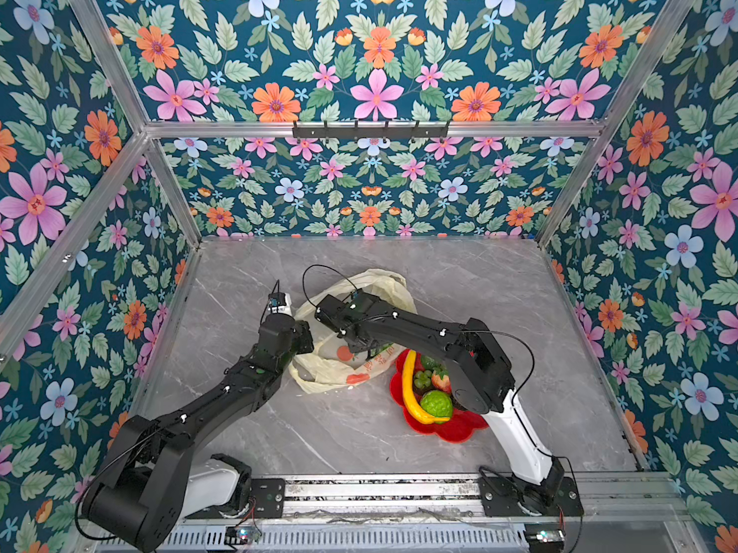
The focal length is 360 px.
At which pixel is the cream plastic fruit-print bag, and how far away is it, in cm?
(331, 366), 88.0 cm
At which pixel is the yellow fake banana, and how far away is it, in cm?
(416, 408), 81.9 cm
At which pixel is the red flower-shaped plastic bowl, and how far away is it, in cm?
(463, 424), 82.7 cm
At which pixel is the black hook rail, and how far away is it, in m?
(356, 133), 0.939 m
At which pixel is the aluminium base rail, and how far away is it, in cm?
(410, 495), 76.8 cm
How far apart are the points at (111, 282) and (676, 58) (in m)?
1.345
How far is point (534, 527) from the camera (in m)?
0.730
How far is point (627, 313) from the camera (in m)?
0.911
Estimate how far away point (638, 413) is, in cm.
86.9
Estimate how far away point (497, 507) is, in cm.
74.0
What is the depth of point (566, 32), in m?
0.790
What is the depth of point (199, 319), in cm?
103.8
